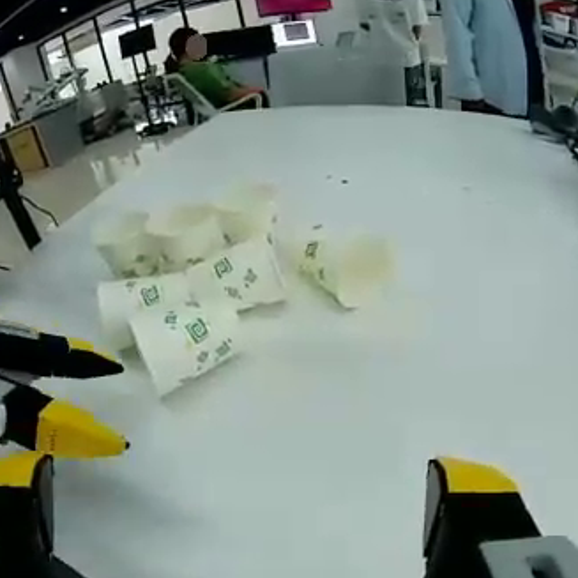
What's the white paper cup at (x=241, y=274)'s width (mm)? 56 millimeters.
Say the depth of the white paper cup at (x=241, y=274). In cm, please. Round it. 33 centimeters.
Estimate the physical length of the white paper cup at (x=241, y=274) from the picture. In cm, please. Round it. 8 centimeters.
